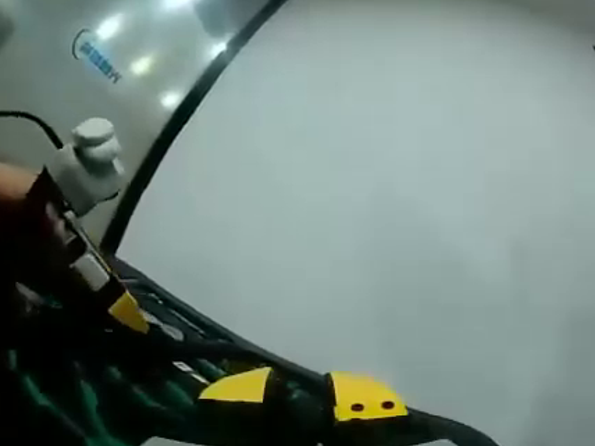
Out of the spot at pixel (x=228, y=56) and the spot at pixel (x=287, y=229), the one further from the camera is the spot at pixel (x=228, y=56).
Ranking the spot at pixel (x=210, y=118) and the spot at pixel (x=470, y=166) by depth, the farther comes out as the spot at pixel (x=210, y=118).
A string stretched from the spot at pixel (x=470, y=166) to the spot at pixel (x=344, y=57) would measure 60.3 centimeters.
A string stretched from the spot at pixel (x=245, y=259) to the spot at pixel (x=210, y=118) would measure 59.5 centimeters.
